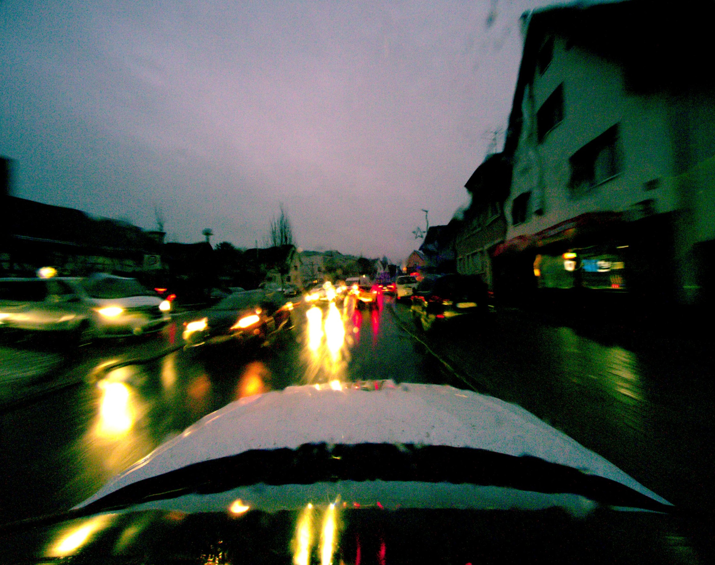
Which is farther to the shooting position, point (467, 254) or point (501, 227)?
point (467, 254)

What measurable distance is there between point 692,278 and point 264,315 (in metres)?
9.54

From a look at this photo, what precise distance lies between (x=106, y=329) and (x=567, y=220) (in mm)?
13019

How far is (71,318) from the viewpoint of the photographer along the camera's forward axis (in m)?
7.42

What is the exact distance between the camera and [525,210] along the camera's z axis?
42.0ft

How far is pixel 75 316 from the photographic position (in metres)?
7.37

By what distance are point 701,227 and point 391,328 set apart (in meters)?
7.57

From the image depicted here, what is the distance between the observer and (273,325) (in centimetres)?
725

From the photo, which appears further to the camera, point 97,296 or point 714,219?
point 97,296

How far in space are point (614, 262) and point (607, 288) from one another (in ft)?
2.39

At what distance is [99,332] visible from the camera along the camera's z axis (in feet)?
23.5

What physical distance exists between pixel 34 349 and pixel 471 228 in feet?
75.6

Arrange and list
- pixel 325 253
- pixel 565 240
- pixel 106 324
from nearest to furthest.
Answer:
pixel 106 324 → pixel 565 240 → pixel 325 253

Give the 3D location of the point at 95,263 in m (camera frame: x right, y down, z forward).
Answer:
(-28.28, -1.85, 28.31)

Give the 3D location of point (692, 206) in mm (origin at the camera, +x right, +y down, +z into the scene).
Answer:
(6971, -1556, 5651)

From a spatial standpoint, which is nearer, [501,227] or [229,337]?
[229,337]

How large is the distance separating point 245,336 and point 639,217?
9826 millimetres

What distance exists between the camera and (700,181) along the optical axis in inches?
221

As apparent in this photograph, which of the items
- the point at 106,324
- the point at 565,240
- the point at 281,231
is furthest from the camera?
the point at 281,231

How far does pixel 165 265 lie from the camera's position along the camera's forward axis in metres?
16.4

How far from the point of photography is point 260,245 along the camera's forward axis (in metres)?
21.6

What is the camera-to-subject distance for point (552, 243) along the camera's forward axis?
996 centimetres

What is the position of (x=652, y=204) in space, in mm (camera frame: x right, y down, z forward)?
(6540, -1690, 6027)
